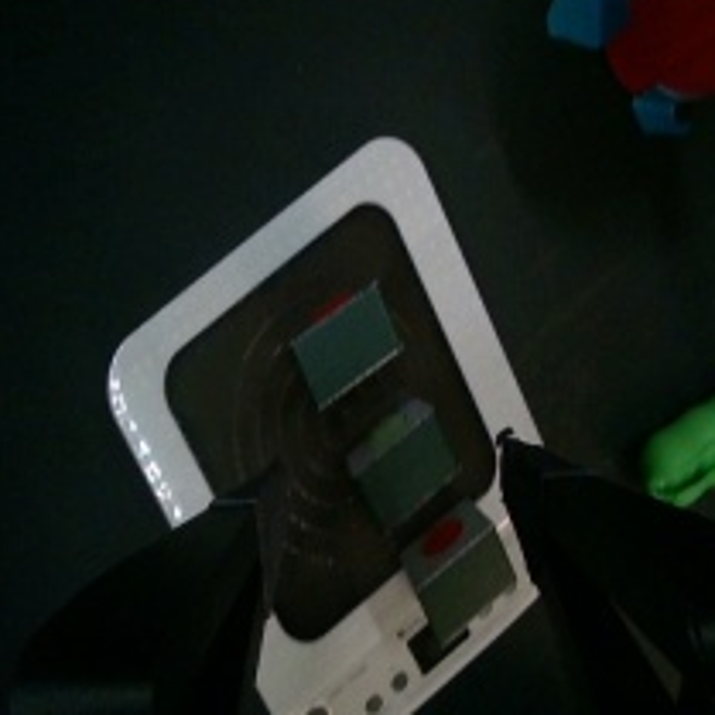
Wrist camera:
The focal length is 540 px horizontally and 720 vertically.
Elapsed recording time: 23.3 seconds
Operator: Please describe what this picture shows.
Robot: In a dimly lit scene, three small box-shaped blocks rest on a pale-framed device with a dark panel, with dark gripper fingers at the lower edge and red, blue and green objects at the right.
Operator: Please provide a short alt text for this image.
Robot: Dim view from above of small blocks on a pale-framed dark panel, between two black gripper fingers.
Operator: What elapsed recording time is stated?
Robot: The stated elapsed recording time is 23.3 seconds.
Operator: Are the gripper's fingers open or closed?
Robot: They are open.
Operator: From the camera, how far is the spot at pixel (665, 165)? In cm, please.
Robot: 25.6 centimeters.
